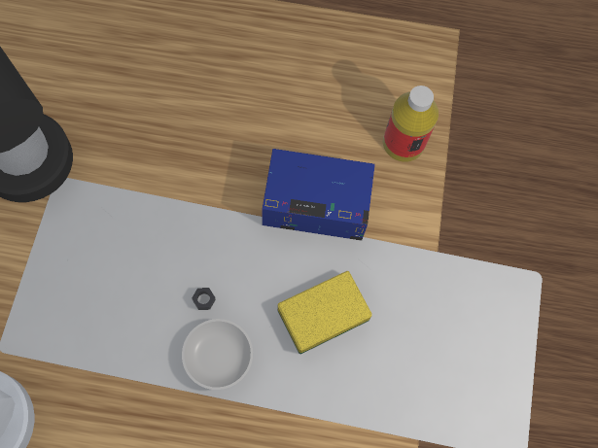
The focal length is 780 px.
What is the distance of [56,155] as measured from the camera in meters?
1.025

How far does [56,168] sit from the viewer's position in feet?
3.342

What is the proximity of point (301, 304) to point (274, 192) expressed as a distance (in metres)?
0.146

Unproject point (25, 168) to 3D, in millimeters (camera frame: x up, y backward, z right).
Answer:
(72, -1000, -353)

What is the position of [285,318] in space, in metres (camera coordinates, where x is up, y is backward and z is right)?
(-0.118, -0.972, -0.017)

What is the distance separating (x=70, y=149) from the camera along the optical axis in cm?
104.8

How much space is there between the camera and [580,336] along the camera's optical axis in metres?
1.737

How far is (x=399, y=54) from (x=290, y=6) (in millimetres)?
180

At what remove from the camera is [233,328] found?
3.206 ft

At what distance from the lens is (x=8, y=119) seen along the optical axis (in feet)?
2.839

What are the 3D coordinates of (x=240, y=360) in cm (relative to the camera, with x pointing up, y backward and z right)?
(-17.0, -97.2, -7.3)

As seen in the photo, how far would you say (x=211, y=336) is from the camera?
982 mm

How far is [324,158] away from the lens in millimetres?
1012

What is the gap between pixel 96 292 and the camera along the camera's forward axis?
39.35 inches
